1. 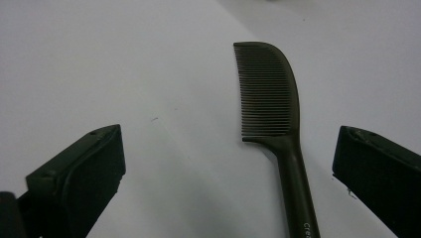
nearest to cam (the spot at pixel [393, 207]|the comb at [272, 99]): the spot at pixel [393, 207]
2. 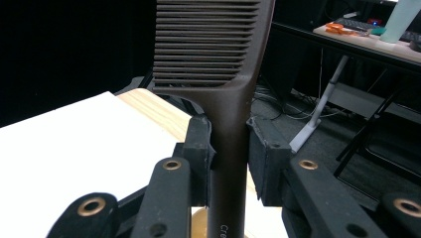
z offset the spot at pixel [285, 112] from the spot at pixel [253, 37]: 1.622 metres
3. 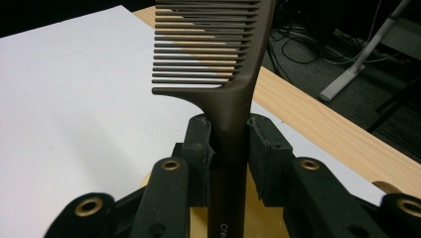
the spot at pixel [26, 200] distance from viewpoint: 0.198 metres
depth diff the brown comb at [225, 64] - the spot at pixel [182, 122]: -0.187 metres
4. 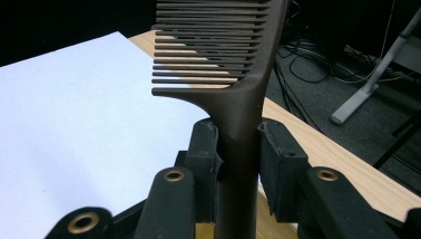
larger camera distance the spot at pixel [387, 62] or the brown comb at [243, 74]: the spot at pixel [387, 62]
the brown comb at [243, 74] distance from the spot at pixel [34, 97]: 0.368 metres
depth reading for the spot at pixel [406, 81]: 1.544 metres
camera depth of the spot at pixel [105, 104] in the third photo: 0.276 metres
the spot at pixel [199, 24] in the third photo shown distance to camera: 0.081 metres
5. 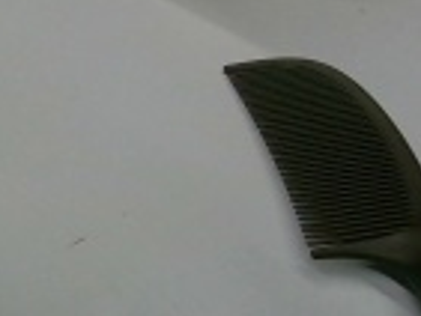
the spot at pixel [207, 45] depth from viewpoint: 0.290 metres
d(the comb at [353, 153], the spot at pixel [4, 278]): 0.128 metres
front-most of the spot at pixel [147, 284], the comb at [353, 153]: the spot at pixel [147, 284]
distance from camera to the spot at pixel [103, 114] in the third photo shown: 0.266 metres
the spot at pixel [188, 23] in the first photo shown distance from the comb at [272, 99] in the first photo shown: 0.118 metres
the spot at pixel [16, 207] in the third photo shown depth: 0.194 metres
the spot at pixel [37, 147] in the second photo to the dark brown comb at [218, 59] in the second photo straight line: 0.412 metres
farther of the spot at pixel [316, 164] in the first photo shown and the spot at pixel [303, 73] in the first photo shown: the spot at pixel [303, 73] in the first photo shown
